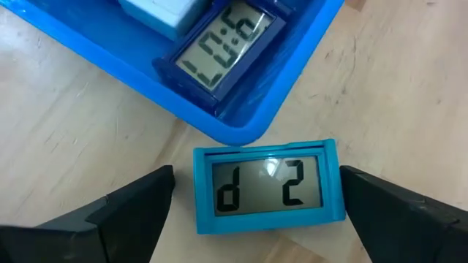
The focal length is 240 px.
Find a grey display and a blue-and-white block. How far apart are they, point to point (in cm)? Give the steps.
Grey display: pixel (268, 185), depth ≈ 10.2 cm
Blue-and-white block: pixel (170, 15), depth ≈ 10.3 cm
Gap across the image ≈ 8.5 cm
Depth gap = 10.3 - 10.2 = 0.1 cm
Straight-line distance = √(gap across the image² + depth gap²) = √(8.5² + 0.1²) = 8.5 cm
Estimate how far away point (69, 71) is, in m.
0.12
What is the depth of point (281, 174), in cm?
10.3
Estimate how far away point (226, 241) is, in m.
0.11
